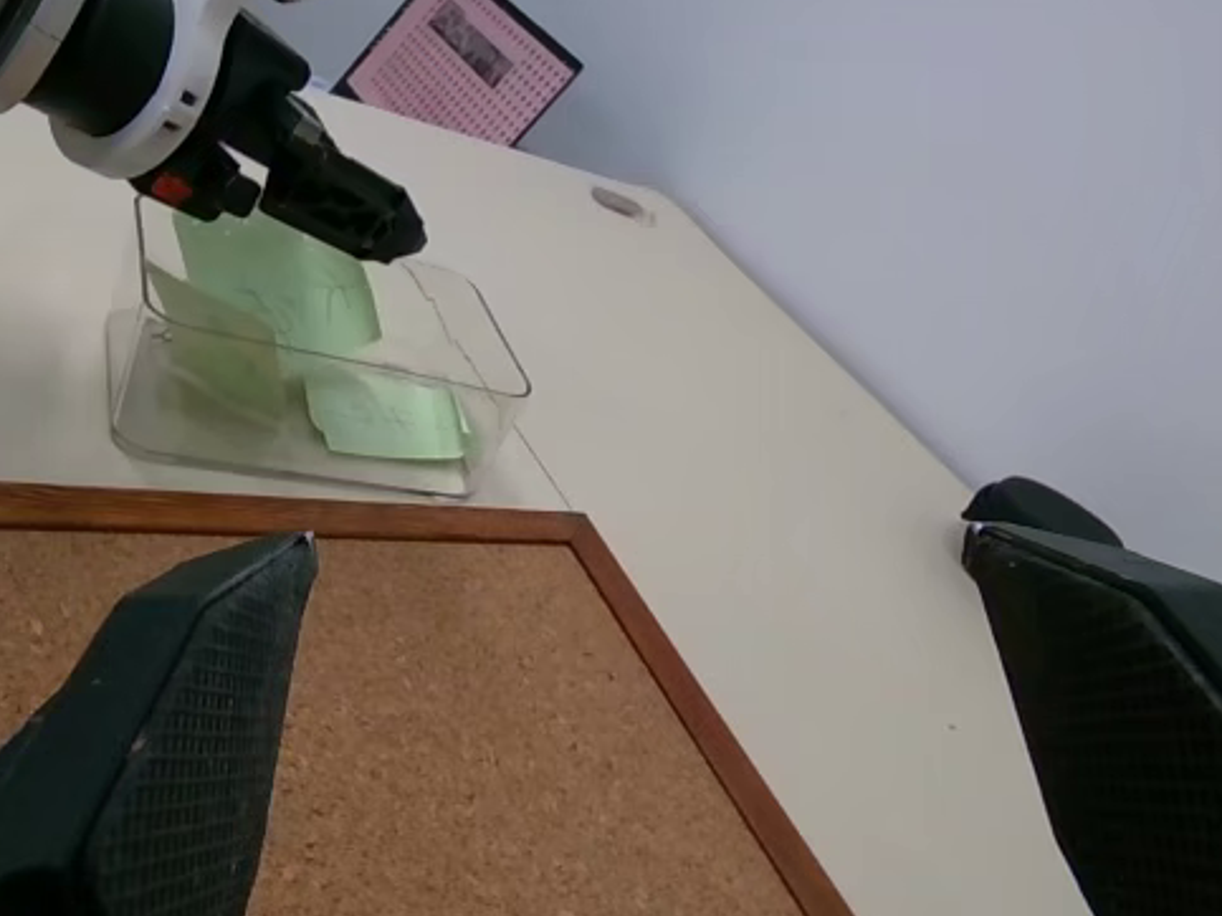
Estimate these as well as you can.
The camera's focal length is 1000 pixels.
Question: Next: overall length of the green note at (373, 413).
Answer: 6.0 cm

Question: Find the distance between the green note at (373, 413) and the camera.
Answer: 37.3 cm

